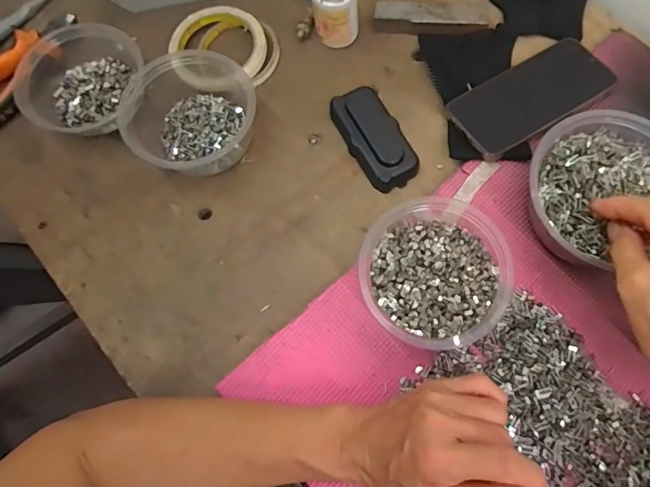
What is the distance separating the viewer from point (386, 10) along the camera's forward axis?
1.556 ft

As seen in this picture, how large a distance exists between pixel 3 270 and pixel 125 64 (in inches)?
14.37

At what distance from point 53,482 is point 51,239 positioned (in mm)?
218

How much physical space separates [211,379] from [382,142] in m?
0.258

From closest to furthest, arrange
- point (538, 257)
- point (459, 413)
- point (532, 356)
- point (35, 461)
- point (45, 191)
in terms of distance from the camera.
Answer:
point (459, 413), point (35, 461), point (532, 356), point (538, 257), point (45, 191)

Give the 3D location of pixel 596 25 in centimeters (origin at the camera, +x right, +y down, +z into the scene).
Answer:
(29.0, -23.4, 46.4)

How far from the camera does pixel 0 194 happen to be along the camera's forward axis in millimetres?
467

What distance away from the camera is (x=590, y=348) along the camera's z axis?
1.227ft

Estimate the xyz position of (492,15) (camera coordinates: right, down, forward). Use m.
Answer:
(0.176, -0.240, 0.465)

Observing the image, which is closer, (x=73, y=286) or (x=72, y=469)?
(x=72, y=469)

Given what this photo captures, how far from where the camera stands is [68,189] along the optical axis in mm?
466

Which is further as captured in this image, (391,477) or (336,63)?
(336,63)

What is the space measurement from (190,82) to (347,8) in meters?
0.172

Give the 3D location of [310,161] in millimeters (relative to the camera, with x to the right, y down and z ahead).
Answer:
(-12, -81, 458)

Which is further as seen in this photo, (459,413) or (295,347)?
(295,347)

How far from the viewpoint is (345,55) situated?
0.489m

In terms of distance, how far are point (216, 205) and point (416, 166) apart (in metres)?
0.193

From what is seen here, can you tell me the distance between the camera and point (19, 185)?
18.45 inches

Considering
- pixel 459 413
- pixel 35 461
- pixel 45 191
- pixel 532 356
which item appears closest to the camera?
pixel 459 413

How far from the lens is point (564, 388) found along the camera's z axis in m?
0.350

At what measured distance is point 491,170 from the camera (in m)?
0.423

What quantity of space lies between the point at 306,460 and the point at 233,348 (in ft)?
0.420

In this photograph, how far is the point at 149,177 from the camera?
460mm
